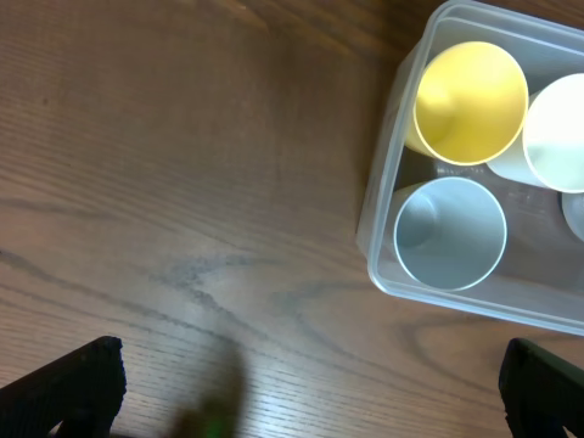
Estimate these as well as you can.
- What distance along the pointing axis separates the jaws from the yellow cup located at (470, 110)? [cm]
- 23.8 centimetres ahead.
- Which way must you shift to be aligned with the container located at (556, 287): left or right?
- That's right.
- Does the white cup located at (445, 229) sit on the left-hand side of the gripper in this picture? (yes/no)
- No
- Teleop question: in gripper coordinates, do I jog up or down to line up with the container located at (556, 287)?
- It's down in the gripper's frame.
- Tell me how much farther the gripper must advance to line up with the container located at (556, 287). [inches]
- Approx. 9.0 inches.
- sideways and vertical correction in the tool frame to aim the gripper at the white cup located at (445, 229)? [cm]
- It's 11.4 centimetres to the right and 7.8 centimetres down in the gripper's frame.
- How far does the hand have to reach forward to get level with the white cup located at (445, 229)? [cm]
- The white cup located at (445, 229): 21.8 centimetres.
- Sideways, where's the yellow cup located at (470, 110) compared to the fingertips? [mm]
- That's 125 millimetres to the right.
